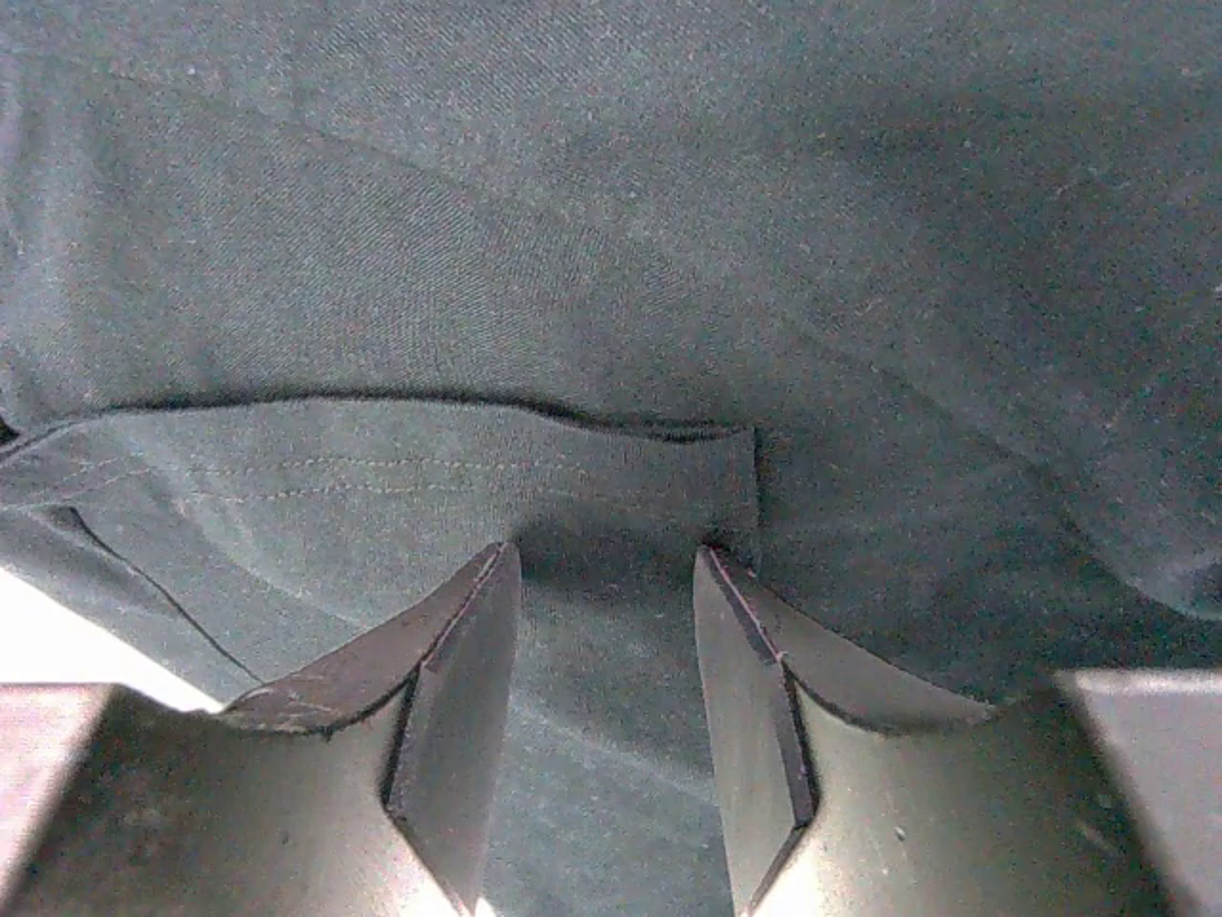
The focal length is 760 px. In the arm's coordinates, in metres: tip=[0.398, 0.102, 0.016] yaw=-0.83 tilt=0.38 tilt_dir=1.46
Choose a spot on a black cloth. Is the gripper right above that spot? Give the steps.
Black cloth: pixel (833, 291)
Going straight down, the gripper lands at: (604, 560)
Gap right in the image ~ 0.035 m
Gap up in the image ~ 0.060 m
Image right, in the arm's axes = (cos(yaw), sin(yaw)) = (cos(-0.83), sin(-0.83)) = (0.675, -0.738)
Image up, in the arm's axes = (-sin(yaw), cos(yaw)) = (0.738, 0.675)
Move = gap right * image right + gap up * image up = 0.035 * (0.675, -0.738) + 0.060 * (0.738, 0.675) = (0.068, 0.015) m
New position = tip + move = (0.398, 0.102) + (0.068, 0.015) = (0.466, 0.117) m
Length of the move = sqrt(0.068**2 + 0.015**2) = 0.070 m
Lined up (within 0.02 m)? 0.070 >= 0.02, so no
